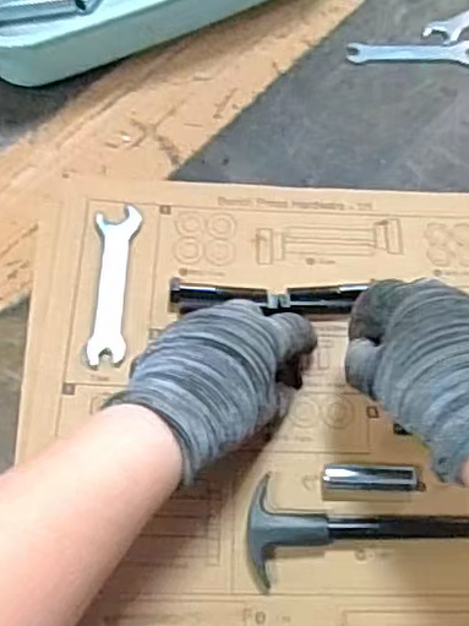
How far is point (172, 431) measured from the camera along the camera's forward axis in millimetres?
328

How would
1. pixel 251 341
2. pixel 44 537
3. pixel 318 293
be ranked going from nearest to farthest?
pixel 44 537 → pixel 251 341 → pixel 318 293

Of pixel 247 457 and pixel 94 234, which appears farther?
pixel 94 234

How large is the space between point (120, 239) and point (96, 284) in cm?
3.6

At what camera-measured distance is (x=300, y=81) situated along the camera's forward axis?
592 millimetres

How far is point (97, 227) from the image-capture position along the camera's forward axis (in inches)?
19.27

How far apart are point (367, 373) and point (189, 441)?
97mm

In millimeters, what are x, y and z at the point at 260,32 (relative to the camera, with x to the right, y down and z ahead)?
(22, -229, 619)

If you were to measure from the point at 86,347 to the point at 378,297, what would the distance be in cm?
18.0

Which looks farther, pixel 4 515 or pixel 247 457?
pixel 247 457

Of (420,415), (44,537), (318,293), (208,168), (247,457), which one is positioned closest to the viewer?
(44,537)

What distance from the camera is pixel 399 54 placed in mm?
611

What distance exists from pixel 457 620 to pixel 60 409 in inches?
9.64

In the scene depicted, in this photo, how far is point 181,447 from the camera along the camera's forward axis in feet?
1.079

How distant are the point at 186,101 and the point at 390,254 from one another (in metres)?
0.206

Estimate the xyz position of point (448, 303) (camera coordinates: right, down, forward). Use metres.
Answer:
(0.103, -0.005, 0.350)

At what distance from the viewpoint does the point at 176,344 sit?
1.197ft

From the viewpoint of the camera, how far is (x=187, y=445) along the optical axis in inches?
12.97

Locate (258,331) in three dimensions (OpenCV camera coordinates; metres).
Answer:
(0.013, 0.009, 0.372)

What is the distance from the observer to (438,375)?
0.330 m

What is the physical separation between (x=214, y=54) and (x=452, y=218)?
24.0 centimetres

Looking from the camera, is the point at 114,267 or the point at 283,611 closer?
the point at 283,611

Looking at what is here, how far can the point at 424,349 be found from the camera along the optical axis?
0.338 metres
